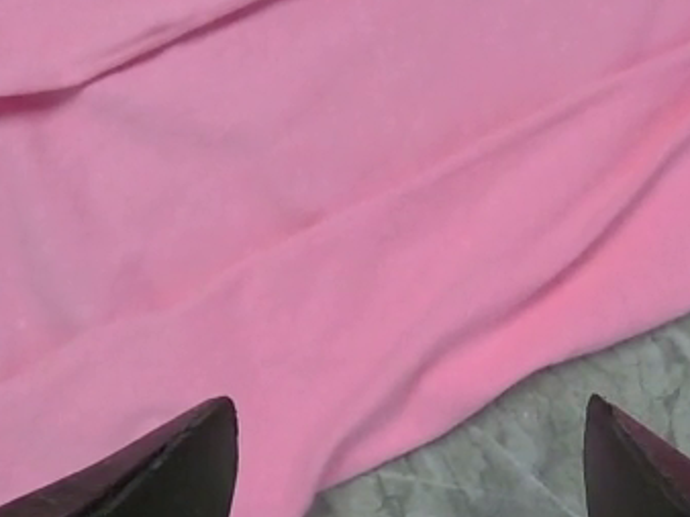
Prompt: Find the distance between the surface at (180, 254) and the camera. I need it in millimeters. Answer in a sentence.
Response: Along the camera's viewing axis, the surface at (180, 254) is 274 millimeters out.

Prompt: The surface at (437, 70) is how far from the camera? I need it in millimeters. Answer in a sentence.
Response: In camera coordinates, the surface at (437, 70) has a depth of 258 millimeters.

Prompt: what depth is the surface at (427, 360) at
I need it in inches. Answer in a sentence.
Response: In camera coordinates, the surface at (427, 360) has a depth of 10 inches.

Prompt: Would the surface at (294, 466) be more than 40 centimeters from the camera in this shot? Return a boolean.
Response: False

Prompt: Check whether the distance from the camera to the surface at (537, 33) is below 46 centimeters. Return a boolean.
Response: True

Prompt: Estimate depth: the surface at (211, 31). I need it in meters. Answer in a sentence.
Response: The camera sees the surface at (211, 31) at a depth of 0.27 meters.

